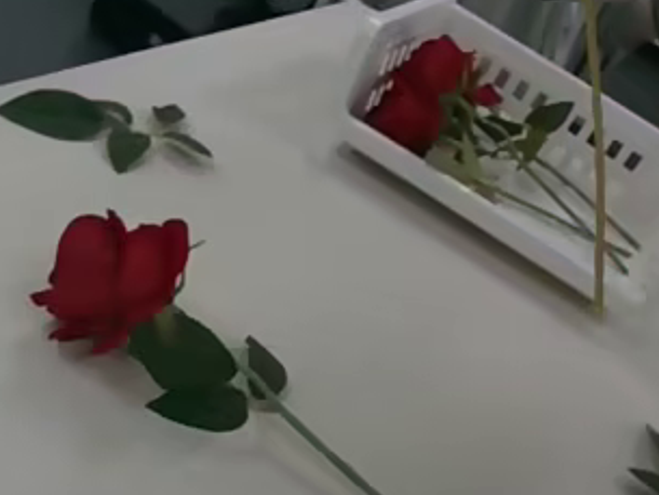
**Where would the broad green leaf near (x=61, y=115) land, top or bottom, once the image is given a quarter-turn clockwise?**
top

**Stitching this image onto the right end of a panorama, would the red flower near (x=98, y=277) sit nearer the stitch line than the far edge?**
yes

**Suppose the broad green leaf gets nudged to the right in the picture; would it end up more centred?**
yes

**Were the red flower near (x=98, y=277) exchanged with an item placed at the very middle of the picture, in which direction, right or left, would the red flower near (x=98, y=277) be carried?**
right

